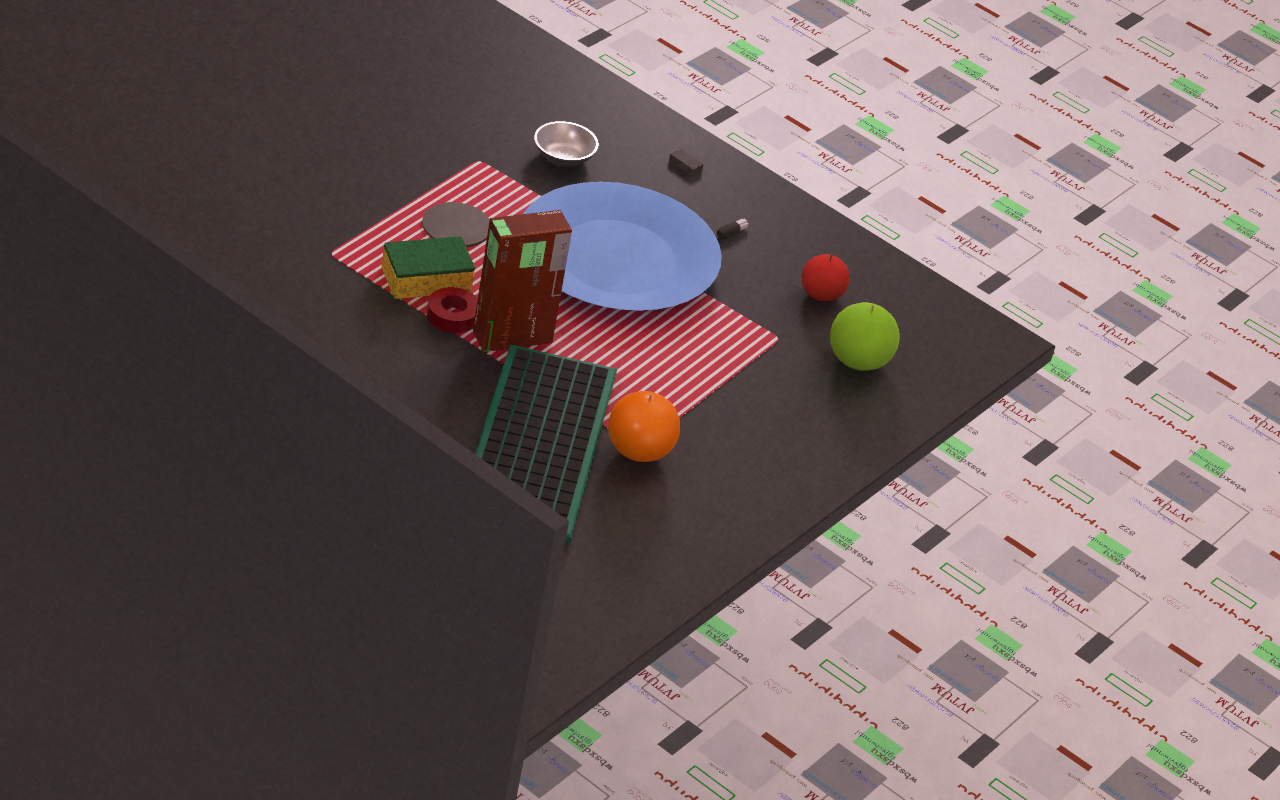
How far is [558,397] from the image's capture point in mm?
3322

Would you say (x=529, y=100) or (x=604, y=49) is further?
(x=604, y=49)

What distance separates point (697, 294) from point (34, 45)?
94.5 centimetres

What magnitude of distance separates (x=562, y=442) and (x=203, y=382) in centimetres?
47.2

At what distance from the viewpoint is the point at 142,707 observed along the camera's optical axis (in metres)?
3.35

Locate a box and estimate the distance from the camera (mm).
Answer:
(521,280), 3333 mm

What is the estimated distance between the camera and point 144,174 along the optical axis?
3.55m

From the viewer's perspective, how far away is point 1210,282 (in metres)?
5.12

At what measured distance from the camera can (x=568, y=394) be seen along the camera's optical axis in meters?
3.33

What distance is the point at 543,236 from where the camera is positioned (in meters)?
3.30

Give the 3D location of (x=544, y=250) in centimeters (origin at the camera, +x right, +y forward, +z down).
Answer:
(-11.1, 331.5, -17.3)

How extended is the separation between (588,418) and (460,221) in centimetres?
39.5

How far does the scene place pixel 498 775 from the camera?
293.0 centimetres

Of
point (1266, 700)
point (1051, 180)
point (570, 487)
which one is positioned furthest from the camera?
point (1051, 180)

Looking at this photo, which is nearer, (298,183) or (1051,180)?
(298,183)

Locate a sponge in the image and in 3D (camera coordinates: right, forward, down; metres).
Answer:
(427,266), at (-0.255, 3.432, -0.160)

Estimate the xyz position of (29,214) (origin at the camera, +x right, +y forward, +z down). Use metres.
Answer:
(-0.651, 3.051, -0.198)

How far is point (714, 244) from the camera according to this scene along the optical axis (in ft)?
11.75

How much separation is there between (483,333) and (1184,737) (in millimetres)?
1441
